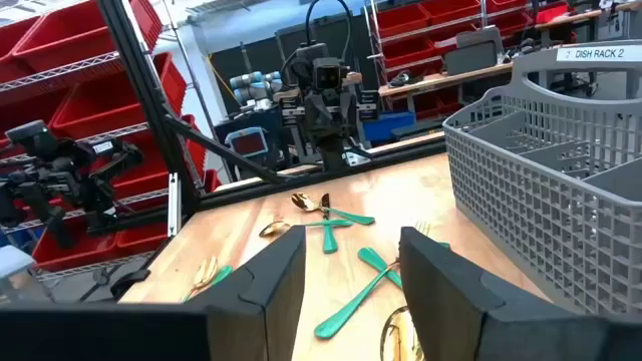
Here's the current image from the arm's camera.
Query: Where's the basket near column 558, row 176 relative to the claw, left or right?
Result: Right
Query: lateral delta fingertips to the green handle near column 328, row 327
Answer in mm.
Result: Left 5 millimeters
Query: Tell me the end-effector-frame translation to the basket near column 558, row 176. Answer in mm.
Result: Right 163 millimeters; down 24 millimeters; forward 128 millimeters
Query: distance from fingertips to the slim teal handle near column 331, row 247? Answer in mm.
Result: Around 373 millimeters
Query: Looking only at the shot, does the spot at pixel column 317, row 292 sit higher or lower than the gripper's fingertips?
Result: Lower
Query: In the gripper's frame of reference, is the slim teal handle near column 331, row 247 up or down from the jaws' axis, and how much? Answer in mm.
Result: Down 199 millimeters
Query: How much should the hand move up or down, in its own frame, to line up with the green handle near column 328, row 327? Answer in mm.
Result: Down 198 millimeters
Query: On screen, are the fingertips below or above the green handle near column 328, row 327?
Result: Above
